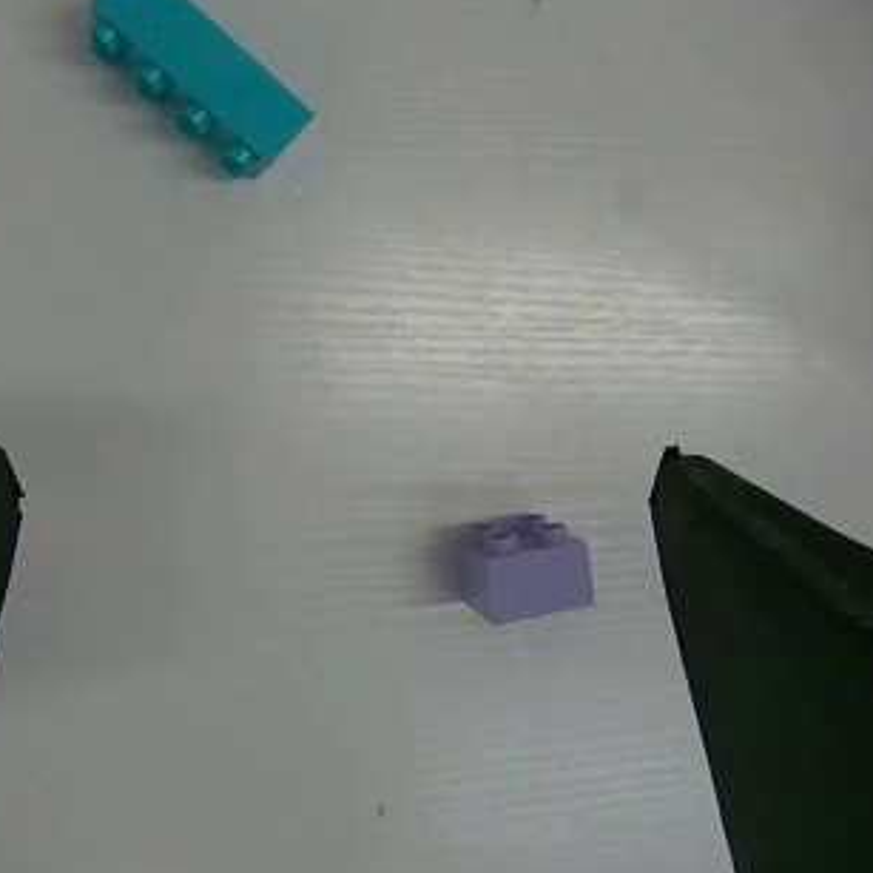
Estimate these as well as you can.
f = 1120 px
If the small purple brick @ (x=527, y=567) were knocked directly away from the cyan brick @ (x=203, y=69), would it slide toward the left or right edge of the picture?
Right.

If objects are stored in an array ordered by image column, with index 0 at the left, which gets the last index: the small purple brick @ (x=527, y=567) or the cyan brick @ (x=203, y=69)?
The small purple brick.

